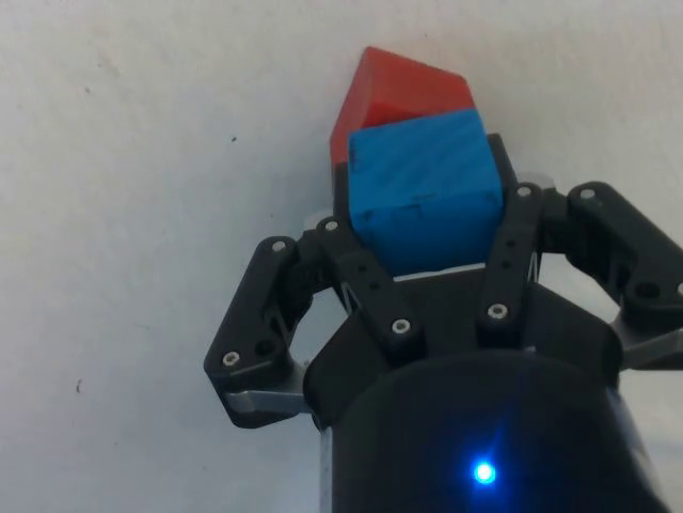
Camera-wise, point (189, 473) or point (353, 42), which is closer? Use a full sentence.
Of point (353, 42) and point (189, 473), the one nearer the lens is point (353, 42).
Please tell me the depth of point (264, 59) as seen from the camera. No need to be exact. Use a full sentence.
From where the picture was taken, point (264, 59) is about 29 centimetres away.
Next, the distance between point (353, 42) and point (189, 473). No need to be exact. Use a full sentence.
The estimated distance from point (189, 473) to point (353, 42) is 37 centimetres.
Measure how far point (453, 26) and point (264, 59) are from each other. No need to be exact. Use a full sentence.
From point (453, 26) to point (264, 59) it is 8 centimetres.
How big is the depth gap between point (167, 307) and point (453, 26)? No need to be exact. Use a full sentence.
Point (167, 307) is farther from the camera than point (453, 26) by 11 centimetres.
